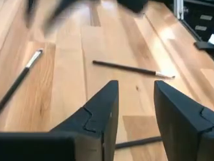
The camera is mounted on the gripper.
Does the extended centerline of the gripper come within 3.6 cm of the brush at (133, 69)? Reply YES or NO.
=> NO
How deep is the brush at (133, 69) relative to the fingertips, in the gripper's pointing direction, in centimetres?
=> 22.0
